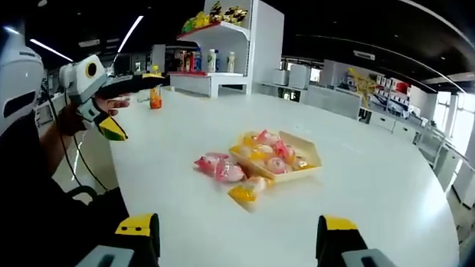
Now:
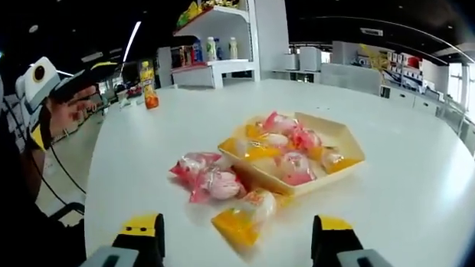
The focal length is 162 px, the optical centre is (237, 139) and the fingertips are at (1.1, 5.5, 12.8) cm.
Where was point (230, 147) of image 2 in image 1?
[237, 151]
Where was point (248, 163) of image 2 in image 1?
[249, 161]
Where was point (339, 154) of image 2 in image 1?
[304, 161]
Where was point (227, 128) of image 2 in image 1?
[226, 136]
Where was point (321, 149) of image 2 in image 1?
[293, 157]
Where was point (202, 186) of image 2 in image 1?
[222, 172]
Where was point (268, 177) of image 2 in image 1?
[261, 169]
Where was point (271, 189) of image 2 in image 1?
[262, 176]
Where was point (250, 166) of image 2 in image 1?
[250, 163]
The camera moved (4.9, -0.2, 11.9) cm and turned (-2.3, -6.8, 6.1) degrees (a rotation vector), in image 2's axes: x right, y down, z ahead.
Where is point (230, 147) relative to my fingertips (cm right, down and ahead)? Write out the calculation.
In image 1: (237, 151)
Lens distortion: small
Corrected for the turn = (237, 151) rotated by (2.3, 6.8, -6.1) degrees = (257, 143)
Disparity in x = 257 - 230 = 27 px
Pixels from centre = 257 - 237 = 20 px
Depth = (focal length · move right - pixels from centre · move ahead) / disparity = (162 · 4.9 - 20 · 11.9) / 27 = (793.8 - 238) / 27 = 555.8 / 27 = 20.6 cm
Right of the camera = (x - centre x) · depth / focal length = (230 - 237) · 20.6 / 162 = -0.9 cm
Down from the camera = (y - centre y) · depth / focal length = (147 - 139) · 20.6 / 162 = 1.0 cm
From the fingertips = (right, down, depth) - fingertips = (-0.9, 1.0, 20.6) - (1.1, 5.5, 12.8) = (-2.0, -4.5, 7.8) cm
Is that point where the fingertips would close? no
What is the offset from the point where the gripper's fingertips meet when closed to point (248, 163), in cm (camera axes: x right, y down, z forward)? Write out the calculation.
In image 1: (249, 161)
Lens distortion: small
Corrected for the turn = (249, 161) rotated by (2.3, 6.8, -6.1) degrees = (270, 152)
Disparity in x = 270 - 248 = 22 px
Pixels from centre = 270 - 237 = 33 px
Depth = (focal length · move right - pixels from centre · move ahead) / disparity = (162 · 4.9 - 33 · 11.9) / 22 = (793.8 - 392.7) / 22 = 401.1 / 22 = 18.2 cm
Right of the camera = (x - centre x) · depth / focal length = (248 - 237) · 18.2 / 162 = 1.2 cm
Down from the camera = (y - centre y) · depth / focal length = (163 - 139) · 18.2 / 162 = 2.7 cm
From the fingertips = (right, down, depth) - fingertips = (1.2, 2.7, 18.2) - (1.1, 5.5, 12.8) = (0.1, -2.8, 5.4) cm
Is that point where the fingertips would close? no
